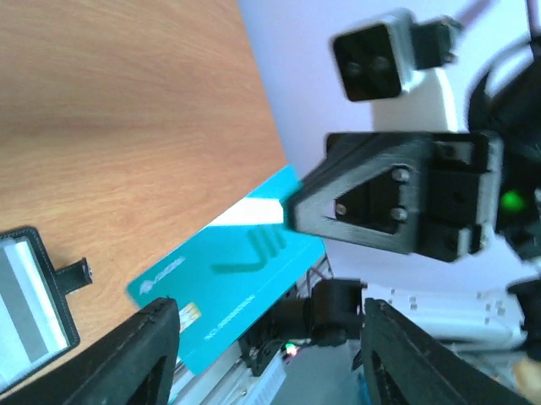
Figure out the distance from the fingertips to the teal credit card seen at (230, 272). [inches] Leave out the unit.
1.7
